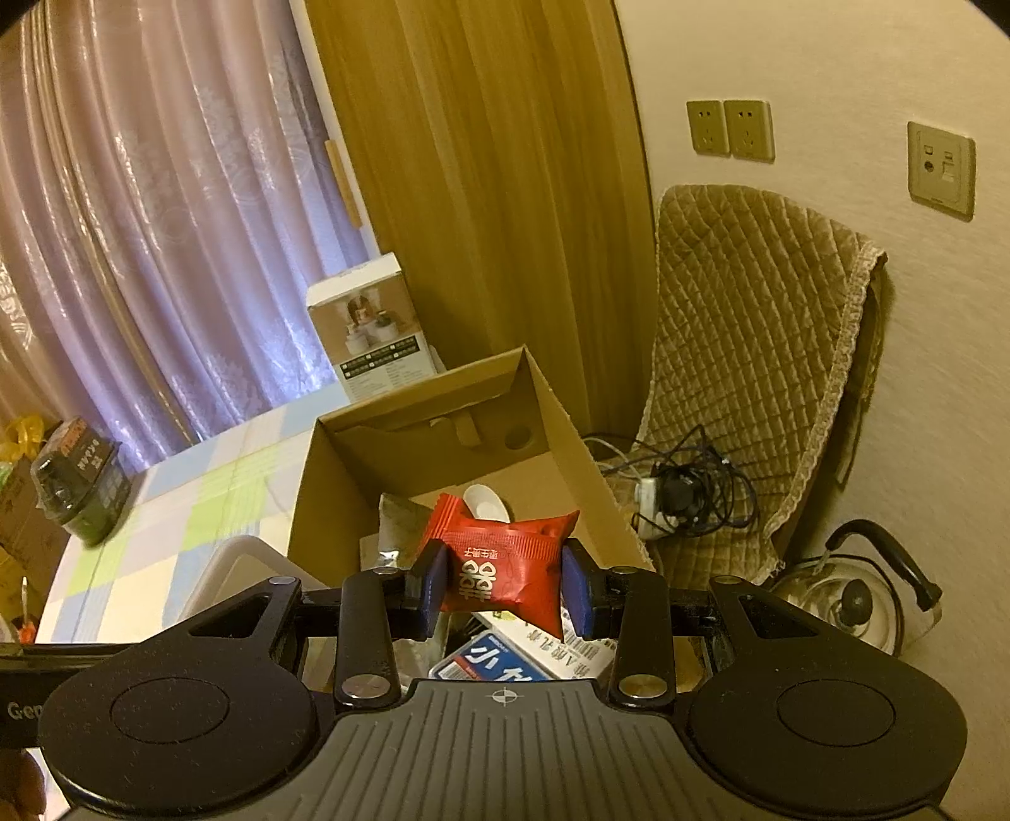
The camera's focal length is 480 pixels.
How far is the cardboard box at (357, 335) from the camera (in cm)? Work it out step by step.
True span ≈ 13.0 cm
Edge pixels: (323, 349), (415, 312)
Span in the image = sqrt((415 - 323)^2 + (349 - 312)^2) = 99 px
Depth = focal length * true span / span in the image = 480 * 13.0 / 99 = 63.0 cm
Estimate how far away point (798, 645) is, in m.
0.060
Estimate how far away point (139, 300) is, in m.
1.198
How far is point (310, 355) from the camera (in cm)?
156.6
